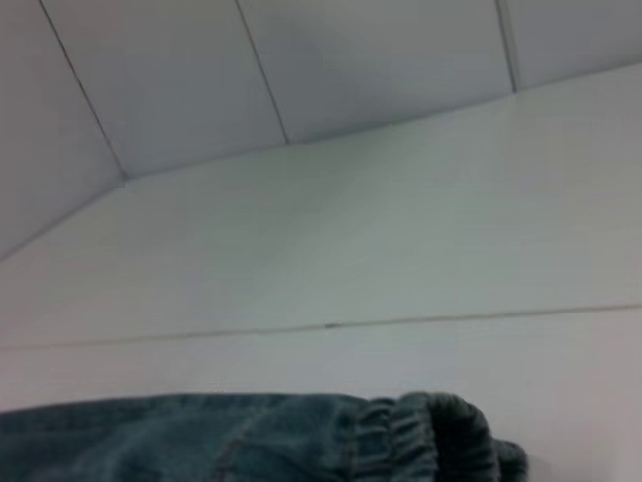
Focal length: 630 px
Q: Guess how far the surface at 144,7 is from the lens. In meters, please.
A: 1.041 meters
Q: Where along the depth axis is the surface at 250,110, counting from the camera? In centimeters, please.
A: 107.4 centimeters
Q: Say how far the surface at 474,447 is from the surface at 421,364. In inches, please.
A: 5.9 inches
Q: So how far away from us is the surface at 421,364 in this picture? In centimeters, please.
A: 41.6 centimeters
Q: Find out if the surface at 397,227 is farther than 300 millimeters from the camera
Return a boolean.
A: true
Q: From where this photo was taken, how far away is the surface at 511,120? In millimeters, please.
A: 831 millimeters
